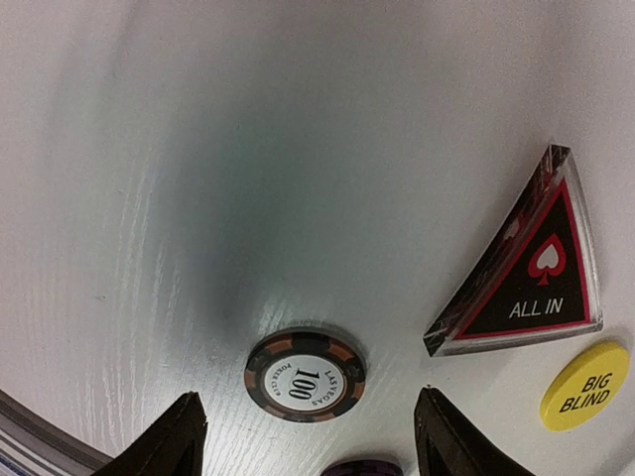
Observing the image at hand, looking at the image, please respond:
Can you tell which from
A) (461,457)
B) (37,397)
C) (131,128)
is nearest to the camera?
(461,457)

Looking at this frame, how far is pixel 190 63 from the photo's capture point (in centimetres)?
7.5

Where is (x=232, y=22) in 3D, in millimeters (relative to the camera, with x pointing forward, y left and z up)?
(71, 19, 53)

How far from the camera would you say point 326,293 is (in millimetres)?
95

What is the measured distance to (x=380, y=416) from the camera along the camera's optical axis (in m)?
0.112

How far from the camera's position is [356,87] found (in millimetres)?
76

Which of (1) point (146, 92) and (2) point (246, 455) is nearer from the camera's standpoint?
(1) point (146, 92)

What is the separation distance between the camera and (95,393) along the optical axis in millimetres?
116

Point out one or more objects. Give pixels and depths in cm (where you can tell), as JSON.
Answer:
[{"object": "purple chip", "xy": [362, 467]}, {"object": "yellow BIG BLIND button", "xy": [586, 386], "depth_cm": 10.4}]

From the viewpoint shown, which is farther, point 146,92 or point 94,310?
point 94,310

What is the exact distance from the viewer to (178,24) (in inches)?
2.79

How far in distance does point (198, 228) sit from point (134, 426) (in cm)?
10.4

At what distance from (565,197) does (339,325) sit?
2.99 inches

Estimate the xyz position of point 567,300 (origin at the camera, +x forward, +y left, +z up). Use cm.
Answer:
(8.7, -8.2, -2.0)

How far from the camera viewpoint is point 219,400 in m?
0.112

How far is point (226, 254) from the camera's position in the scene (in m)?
0.092

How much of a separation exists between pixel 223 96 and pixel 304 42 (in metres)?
0.024

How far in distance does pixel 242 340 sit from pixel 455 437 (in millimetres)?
68
